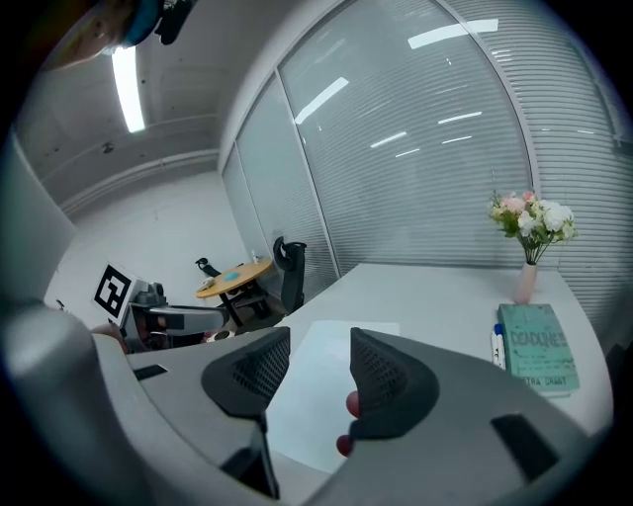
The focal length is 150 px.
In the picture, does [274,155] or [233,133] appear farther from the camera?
[233,133]

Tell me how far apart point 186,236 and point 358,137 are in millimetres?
3043

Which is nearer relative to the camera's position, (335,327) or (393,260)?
(335,327)

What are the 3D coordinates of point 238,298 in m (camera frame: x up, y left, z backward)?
(-0.842, 1.500, -2.617)

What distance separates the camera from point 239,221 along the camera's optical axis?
2.453 metres

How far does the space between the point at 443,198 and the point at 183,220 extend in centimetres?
342.0

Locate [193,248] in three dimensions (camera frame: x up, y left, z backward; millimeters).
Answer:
(115, 2275, -2296)

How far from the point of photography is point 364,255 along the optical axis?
3.031ft

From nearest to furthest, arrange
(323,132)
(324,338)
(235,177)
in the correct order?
(324,338), (323,132), (235,177)

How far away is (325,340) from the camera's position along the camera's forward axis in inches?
14.37

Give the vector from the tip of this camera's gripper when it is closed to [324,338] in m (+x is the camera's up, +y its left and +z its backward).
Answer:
(-0.171, -0.026, -0.266)

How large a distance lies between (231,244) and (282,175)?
6.887 ft

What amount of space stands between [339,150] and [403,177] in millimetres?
387

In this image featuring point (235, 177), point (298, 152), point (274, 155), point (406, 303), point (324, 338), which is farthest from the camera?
point (235, 177)

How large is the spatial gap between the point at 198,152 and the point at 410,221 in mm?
3152

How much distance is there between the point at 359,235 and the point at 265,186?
1114mm

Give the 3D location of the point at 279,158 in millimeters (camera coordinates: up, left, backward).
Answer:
(804, 319, -1111)

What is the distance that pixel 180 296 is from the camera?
2151 millimetres

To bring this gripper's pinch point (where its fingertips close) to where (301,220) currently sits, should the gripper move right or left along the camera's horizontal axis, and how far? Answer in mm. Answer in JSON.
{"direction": "left", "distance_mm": 130}

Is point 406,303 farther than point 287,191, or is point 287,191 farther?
point 287,191

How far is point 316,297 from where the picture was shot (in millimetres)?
695

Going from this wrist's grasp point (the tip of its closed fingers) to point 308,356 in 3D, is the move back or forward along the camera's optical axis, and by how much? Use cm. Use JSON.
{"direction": "forward", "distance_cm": 22.8}

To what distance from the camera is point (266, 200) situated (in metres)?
1.497

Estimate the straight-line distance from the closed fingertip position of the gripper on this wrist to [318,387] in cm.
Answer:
26.7

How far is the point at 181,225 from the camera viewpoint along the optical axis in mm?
2149

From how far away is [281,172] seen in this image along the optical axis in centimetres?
116.2

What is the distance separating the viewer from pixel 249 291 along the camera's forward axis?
2.117 meters
